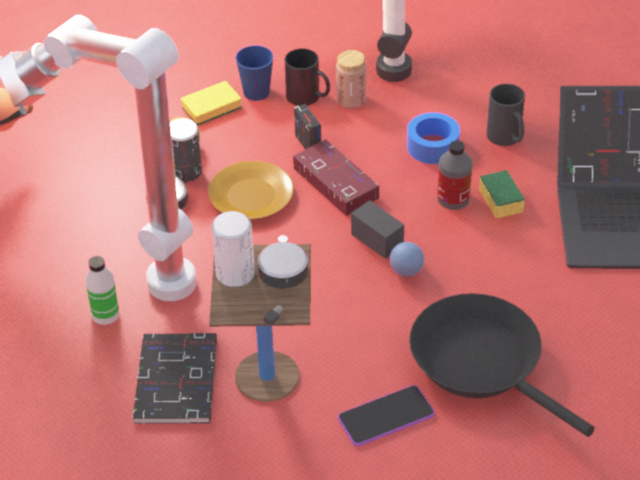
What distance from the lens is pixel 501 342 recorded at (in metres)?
2.763

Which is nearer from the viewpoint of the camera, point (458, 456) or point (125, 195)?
point (458, 456)

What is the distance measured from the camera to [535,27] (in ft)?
11.306

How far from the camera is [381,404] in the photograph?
2.659 meters

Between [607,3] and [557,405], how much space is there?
1.277 m

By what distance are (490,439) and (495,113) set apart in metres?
0.789

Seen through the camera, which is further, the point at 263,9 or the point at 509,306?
the point at 263,9

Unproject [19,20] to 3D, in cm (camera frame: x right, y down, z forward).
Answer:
(-70.4, -51.4, 350.0)

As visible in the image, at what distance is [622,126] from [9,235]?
125.2 centimetres

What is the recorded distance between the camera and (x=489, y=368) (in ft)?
8.922

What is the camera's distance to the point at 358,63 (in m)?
3.174

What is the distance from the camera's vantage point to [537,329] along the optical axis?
2.730 meters

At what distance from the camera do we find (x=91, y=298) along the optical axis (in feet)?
9.103

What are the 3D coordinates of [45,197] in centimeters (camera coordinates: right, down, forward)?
(-56.4, -8.7, 306.9)

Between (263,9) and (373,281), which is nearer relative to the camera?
(373,281)

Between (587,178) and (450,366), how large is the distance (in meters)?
0.567

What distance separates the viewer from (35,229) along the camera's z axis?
3.002 metres
